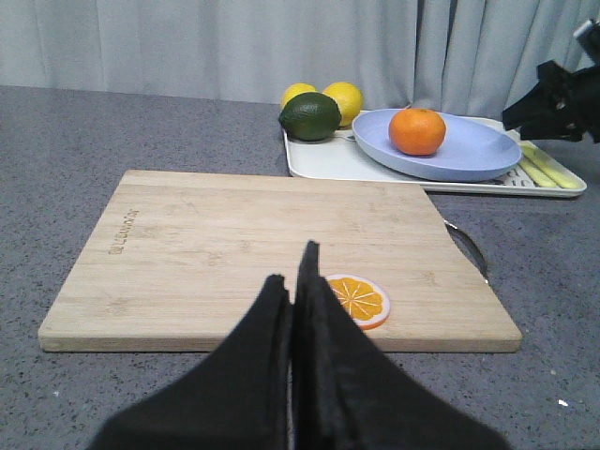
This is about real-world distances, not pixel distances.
The distance of the spot at (306, 108) from the spot at (335, 45) is about 208 millimeters.
Along the camera's viewing axis, the spot at (389, 247) is 413 millimeters out.
Between the spot at (72, 232) and the spot at (322, 288), the distance is 378 millimeters.
When the spot at (536, 171) and the spot at (184, 343) are compared by camera distance, the farther is the spot at (536, 171).
